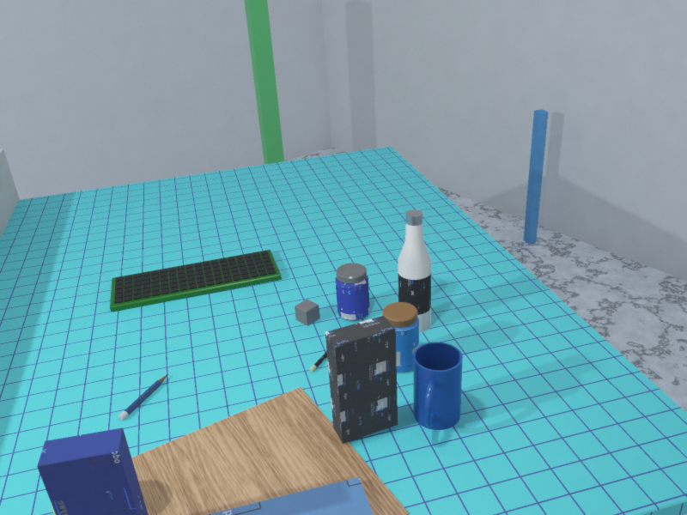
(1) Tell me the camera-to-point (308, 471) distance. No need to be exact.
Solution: ~90 centimetres
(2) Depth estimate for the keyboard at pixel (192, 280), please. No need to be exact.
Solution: ~138 centimetres
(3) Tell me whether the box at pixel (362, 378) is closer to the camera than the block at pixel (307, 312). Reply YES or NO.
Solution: YES
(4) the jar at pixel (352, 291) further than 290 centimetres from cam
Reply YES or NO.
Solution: NO
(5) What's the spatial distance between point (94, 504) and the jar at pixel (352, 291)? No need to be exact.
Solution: ~59 centimetres
